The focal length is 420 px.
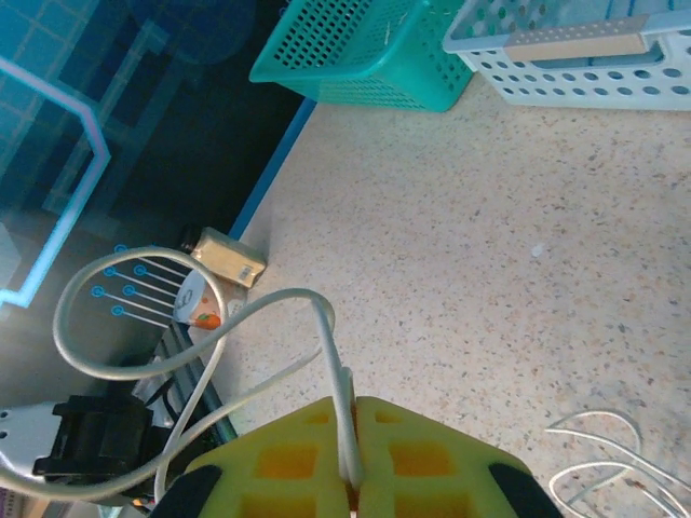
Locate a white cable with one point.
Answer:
[329, 329]

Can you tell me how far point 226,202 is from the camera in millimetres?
698

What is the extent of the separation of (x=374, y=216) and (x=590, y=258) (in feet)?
0.699

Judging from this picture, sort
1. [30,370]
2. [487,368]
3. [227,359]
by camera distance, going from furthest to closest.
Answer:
[30,370] → [227,359] → [487,368]

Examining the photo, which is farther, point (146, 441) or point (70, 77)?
point (70, 77)

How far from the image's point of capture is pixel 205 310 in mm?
507

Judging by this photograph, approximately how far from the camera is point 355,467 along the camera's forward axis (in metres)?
0.064

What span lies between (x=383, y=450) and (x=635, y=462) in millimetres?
191

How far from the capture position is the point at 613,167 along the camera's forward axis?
10.31 inches

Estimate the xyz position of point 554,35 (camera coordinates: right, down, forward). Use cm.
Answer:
(11.2, -12.3, 22.6)

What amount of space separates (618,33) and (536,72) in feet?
0.264

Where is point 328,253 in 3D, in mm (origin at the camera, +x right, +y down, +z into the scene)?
(-20, -11, 454)

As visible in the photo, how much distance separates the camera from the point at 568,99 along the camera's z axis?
29.0cm

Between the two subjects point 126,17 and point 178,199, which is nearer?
point 126,17

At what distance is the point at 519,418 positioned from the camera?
0.242m

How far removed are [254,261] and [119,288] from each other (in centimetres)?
27.1

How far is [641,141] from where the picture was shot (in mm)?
256

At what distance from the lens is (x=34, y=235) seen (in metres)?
0.578
